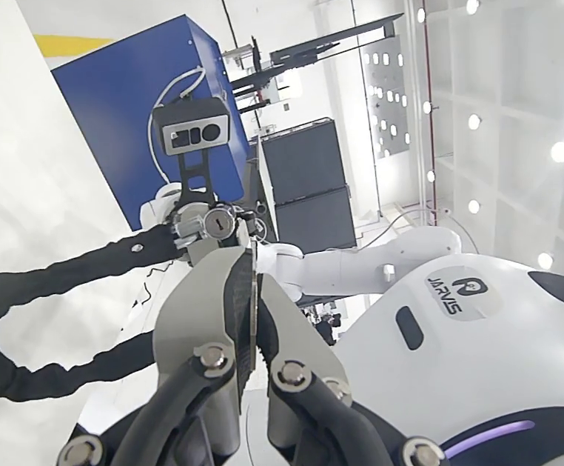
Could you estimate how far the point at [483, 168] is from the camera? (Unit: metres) 5.81 metres.
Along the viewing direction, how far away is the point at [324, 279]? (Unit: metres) 0.65 metres.
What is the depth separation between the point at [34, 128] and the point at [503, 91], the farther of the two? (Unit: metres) 4.45 metres.
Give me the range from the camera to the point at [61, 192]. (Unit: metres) 0.51 metres.
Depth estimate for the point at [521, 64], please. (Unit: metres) 4.51 metres.
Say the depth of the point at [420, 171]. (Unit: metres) 6.86 metres.
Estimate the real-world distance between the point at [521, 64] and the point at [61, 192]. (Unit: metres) 5.46 metres.
